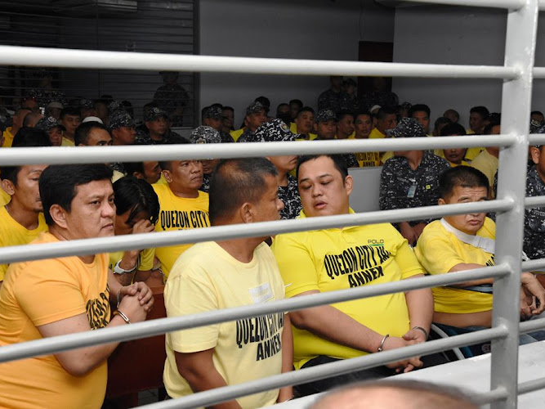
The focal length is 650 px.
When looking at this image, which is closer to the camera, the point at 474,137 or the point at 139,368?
the point at 474,137

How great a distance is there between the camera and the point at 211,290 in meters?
2.04

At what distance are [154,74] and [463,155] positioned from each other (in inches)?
229

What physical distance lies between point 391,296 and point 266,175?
779 mm

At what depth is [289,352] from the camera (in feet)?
7.86

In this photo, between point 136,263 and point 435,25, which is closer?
point 136,263

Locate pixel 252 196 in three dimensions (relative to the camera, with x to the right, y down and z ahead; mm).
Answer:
(-69, -27, 2285)

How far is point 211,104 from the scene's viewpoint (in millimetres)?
11093

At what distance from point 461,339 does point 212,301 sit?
2.83 ft

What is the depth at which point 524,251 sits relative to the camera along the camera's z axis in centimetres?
354

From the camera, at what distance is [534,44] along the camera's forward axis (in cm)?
134

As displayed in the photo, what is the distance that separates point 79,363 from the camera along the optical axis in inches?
77.2

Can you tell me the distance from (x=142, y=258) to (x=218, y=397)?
96.9 inches

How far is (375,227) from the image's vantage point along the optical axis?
284cm

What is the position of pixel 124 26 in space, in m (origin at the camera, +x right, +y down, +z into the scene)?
(-2.32, -2.79, 10.22)

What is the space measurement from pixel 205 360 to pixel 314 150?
1024 millimetres

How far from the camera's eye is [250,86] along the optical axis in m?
11.6

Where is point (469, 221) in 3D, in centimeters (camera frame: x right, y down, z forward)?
(97, 8, 321)

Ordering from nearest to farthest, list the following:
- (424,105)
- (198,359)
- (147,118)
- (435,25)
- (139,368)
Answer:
(198,359) → (139,368) → (147,118) → (424,105) → (435,25)

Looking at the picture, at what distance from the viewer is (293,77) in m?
11.8

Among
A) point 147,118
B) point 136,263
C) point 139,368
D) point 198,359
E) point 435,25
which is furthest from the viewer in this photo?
point 435,25

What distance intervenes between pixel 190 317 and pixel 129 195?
2.26m
